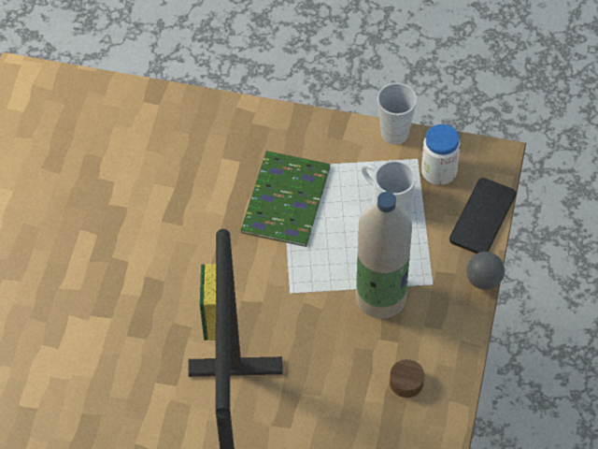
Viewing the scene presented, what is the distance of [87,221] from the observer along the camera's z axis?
3072 millimetres

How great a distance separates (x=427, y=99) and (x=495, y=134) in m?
0.20

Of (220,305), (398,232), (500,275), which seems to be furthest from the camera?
(500,275)

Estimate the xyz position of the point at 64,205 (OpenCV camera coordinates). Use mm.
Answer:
(-425, -35, 3091)

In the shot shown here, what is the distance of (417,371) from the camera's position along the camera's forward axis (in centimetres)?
287.1

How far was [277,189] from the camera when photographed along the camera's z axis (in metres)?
3.09

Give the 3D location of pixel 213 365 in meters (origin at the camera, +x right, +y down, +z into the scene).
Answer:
(-0.145, 0.239, 2.901)

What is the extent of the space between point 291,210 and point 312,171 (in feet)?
0.30

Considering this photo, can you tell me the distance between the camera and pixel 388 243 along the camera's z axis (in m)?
2.76

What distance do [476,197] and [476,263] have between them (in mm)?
177

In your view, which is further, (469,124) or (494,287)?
(469,124)

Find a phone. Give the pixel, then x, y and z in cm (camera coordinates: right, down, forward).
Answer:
(482,216), at (32.9, -1.4, 305.8)

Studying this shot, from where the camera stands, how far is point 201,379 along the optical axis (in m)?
2.90

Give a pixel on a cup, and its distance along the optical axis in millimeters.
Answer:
[396, 111], 3151 millimeters

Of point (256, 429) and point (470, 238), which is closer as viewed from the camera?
point (256, 429)

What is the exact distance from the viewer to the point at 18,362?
2.92 metres

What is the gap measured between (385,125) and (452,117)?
48.06 inches

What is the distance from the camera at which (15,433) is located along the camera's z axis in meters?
2.85

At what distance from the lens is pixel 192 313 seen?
9.738ft
